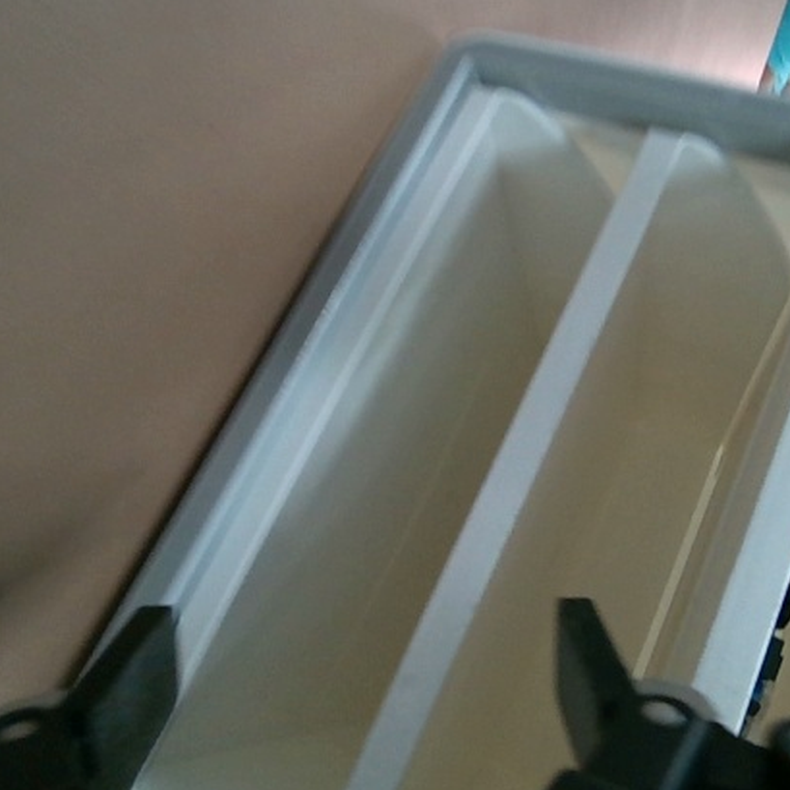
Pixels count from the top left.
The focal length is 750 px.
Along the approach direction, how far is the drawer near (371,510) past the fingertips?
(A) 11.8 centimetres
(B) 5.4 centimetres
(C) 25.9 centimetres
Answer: (A) 11.8 centimetres
